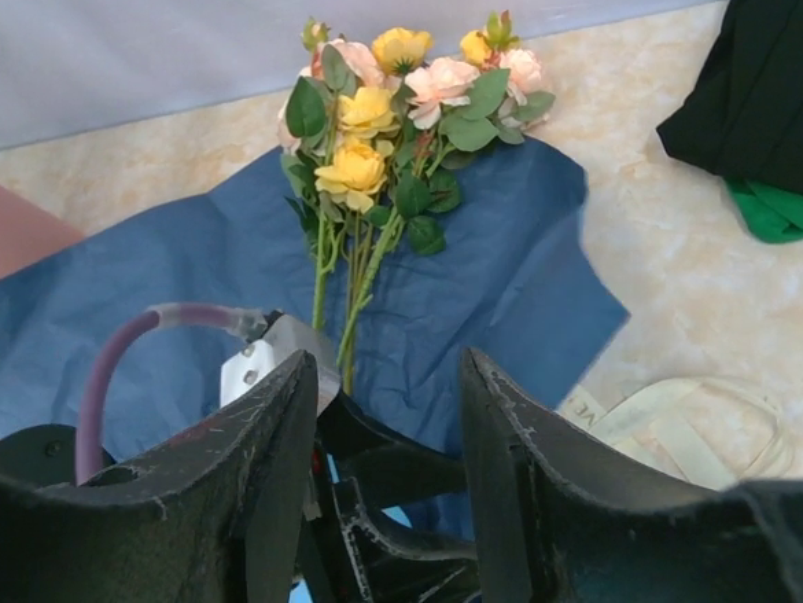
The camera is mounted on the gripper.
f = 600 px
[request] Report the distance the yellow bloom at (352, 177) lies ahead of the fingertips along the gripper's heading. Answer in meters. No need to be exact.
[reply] 0.31 meters.
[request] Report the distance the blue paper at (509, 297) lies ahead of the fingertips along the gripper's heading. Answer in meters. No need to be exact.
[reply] 0.22 meters.
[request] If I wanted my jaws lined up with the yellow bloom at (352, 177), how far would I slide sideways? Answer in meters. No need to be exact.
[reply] I'd say 0.04 meters left.
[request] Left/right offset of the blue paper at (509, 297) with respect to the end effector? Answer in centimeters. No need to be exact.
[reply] I'd say 9 centimeters right.
